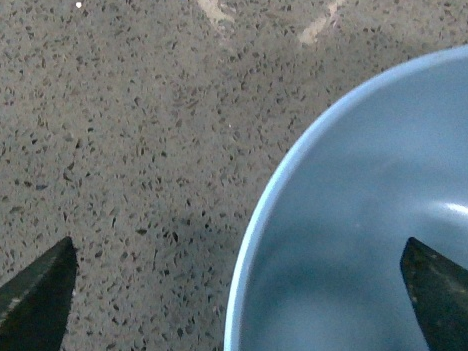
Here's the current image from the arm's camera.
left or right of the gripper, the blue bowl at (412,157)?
Right

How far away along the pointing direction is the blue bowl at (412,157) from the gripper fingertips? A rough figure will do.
24 mm

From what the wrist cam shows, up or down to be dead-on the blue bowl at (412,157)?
Up

